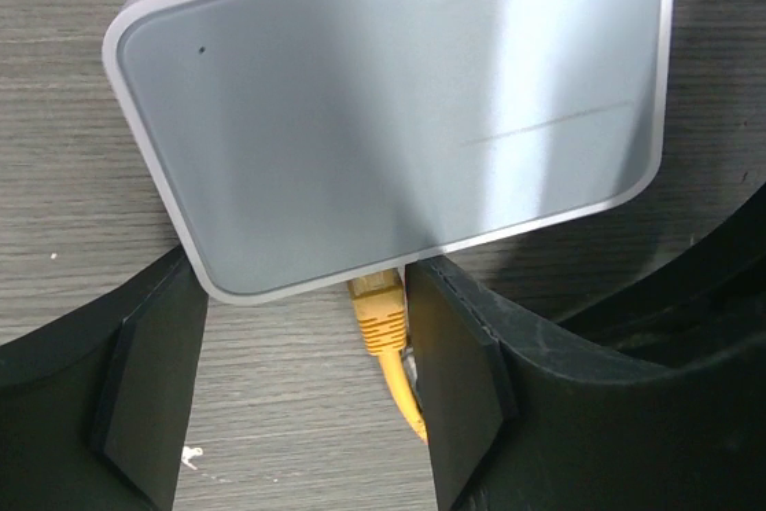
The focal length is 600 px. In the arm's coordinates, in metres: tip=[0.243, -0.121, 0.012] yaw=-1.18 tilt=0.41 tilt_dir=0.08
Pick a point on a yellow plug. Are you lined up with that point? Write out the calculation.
Yellow plug: pixel (378, 290)
Spot straight below the gripper: (302, 255)
Gap right in the image ≈ 0.017 m
Gap up in the image ≈ -0.005 m
Image right, in the arm's axes = (cos(yaw), sin(yaw)) = (cos(-1.18), sin(-1.18)) = (0.381, -0.925)
Image up, in the arm's axes = (-sin(yaw), cos(yaw)) = (0.925, 0.381)
Move = gap right × image right + gap up × image up = 0.017 × (0.381, -0.925) + (-0.005) × (0.925, 0.381) = (0.002, -0.018) m
Target = tip + move = (0.243, -0.121) + (0.002, -0.018) = (0.245, -0.139) m
Length of the move = √(0.002² + (-0.018)²) = 0.018 m
Lined up (within 0.02 m)? 0.018 < 0.02, so yes
